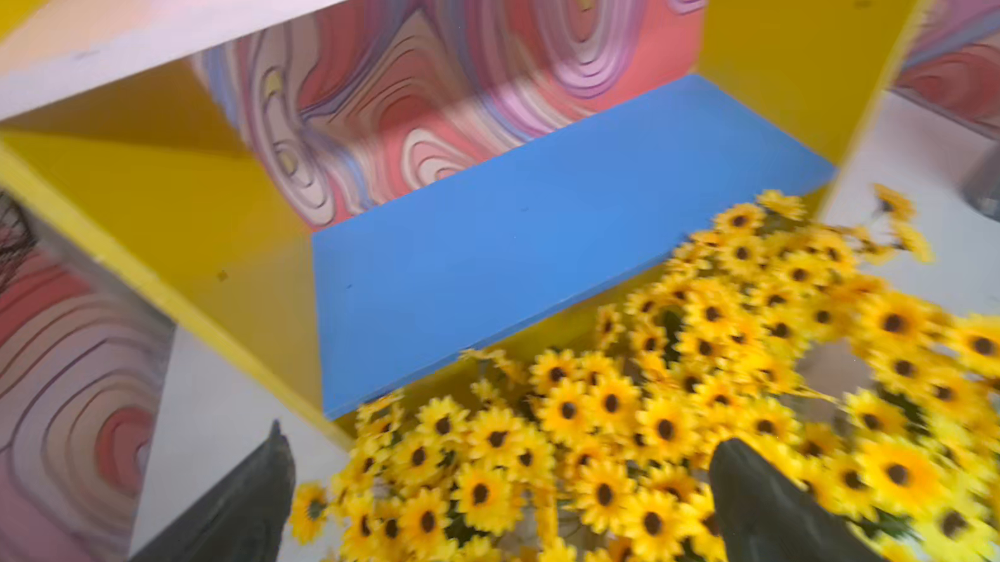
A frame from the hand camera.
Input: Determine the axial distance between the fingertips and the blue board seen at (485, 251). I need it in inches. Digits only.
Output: 11.1
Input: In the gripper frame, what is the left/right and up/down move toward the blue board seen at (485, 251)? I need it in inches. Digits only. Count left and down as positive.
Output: 0.5, 4.6
